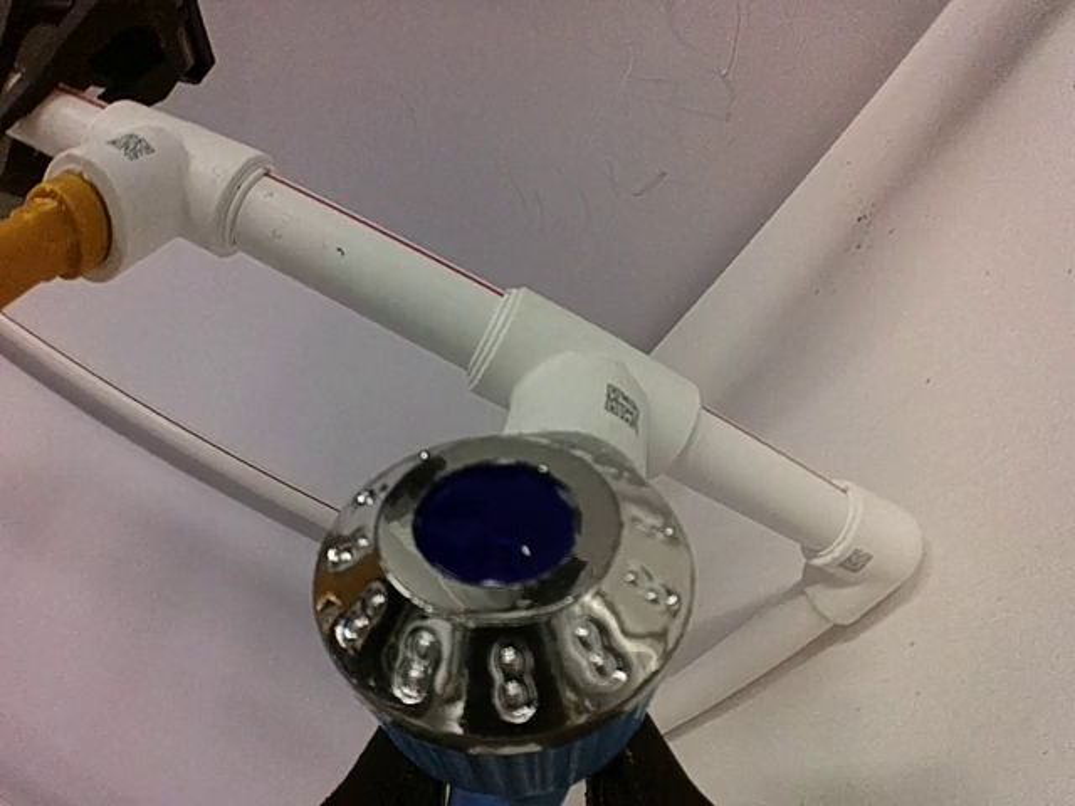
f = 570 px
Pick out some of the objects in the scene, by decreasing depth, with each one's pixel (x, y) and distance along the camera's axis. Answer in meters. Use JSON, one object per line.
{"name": "white plastic pipe", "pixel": [235, 476], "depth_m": 0.542}
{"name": "white plastic pipe", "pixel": [786, 627], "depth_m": 0.213}
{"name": "white pipe elbow", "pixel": [879, 548], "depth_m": 0.176}
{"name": "white plastic pipe", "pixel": [723, 462], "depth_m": 0.161}
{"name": "white plastic pipe", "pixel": [390, 281], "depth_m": 0.150}
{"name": "orange pipe", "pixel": [62, 229], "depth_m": 0.105}
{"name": "chrome valve knob", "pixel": [509, 610], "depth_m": 0.051}

